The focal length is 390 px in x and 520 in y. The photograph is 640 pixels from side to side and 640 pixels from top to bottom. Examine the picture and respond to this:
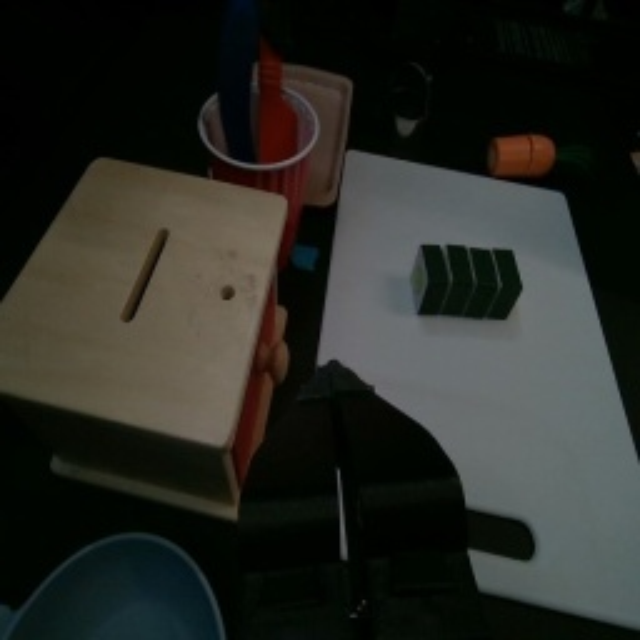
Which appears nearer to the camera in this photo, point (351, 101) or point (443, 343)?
point (443, 343)

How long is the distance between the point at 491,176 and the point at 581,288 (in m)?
0.160

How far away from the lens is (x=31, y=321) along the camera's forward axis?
0.224m

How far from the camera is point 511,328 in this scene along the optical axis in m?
0.385

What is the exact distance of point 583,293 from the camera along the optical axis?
16.35 inches

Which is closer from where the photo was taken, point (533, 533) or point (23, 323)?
point (23, 323)

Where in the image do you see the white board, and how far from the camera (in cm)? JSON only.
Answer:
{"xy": [536, 376], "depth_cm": 35.9}

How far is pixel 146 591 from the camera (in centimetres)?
23.8

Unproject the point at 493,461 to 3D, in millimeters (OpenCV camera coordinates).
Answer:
(141, 86, 315)

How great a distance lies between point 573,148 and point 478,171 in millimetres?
126

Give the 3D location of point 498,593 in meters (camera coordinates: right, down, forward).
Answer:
(0.124, 0.143, 0.268)

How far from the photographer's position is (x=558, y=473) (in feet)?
1.028

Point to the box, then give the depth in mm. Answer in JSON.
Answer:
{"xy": [148, 291], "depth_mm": 237}

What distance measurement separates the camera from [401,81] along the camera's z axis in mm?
574

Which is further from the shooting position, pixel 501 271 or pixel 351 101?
pixel 351 101

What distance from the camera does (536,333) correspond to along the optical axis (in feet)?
1.258

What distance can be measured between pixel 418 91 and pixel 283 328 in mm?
365

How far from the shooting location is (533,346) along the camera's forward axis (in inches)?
14.79

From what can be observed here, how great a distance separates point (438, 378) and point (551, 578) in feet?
0.454
